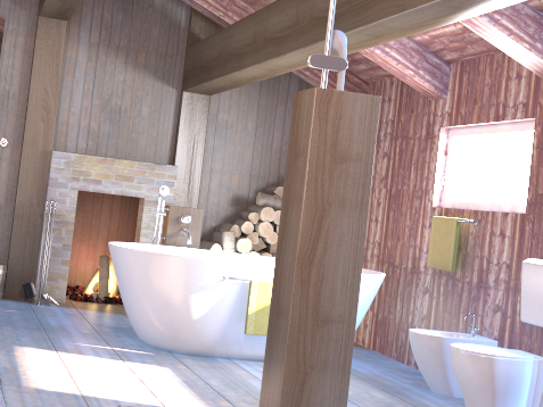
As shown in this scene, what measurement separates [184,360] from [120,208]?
4.01 m

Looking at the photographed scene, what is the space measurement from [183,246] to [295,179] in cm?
391

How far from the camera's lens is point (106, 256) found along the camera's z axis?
9238 millimetres

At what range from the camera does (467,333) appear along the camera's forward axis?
22.3ft

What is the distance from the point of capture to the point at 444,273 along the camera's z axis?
7.18 meters

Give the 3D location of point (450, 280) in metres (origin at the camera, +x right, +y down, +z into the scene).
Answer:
(1.21, 0.52, 7.09)

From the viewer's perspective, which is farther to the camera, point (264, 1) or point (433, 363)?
point (264, 1)

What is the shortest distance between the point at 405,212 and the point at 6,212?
343 centimetres

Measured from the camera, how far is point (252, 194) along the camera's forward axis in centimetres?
936

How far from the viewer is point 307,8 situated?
598 cm

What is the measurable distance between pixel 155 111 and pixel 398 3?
15.2 feet

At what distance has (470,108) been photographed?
23.2ft

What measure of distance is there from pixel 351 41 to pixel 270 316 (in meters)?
2.14

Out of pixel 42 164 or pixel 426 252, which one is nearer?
pixel 426 252

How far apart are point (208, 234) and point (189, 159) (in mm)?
720

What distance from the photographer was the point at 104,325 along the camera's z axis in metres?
7.54

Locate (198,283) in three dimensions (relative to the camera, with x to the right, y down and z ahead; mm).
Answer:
(-467, 512, 6455)

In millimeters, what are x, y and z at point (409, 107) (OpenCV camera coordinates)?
(1073, -757, 8026)

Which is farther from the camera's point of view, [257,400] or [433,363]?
[433,363]

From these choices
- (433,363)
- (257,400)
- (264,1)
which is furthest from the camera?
(264,1)

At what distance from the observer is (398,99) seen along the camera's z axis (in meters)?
8.23

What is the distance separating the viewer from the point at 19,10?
866 cm

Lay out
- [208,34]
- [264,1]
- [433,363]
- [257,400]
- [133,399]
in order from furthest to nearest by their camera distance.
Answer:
[208,34], [264,1], [433,363], [257,400], [133,399]
